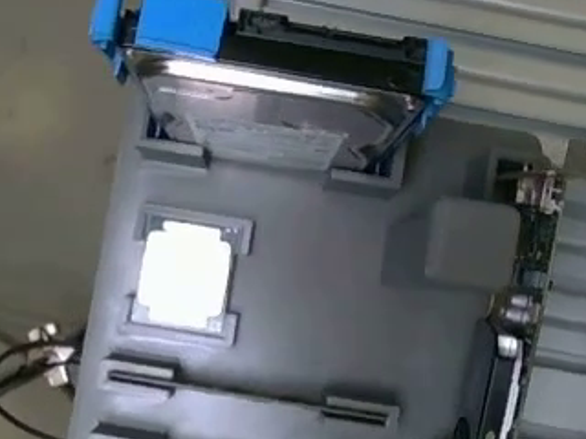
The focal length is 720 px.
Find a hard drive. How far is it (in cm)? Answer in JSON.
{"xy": [270, 90], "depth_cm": 23.1}
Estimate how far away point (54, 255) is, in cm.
121.6
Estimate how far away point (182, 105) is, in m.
0.265
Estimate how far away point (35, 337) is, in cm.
84.6
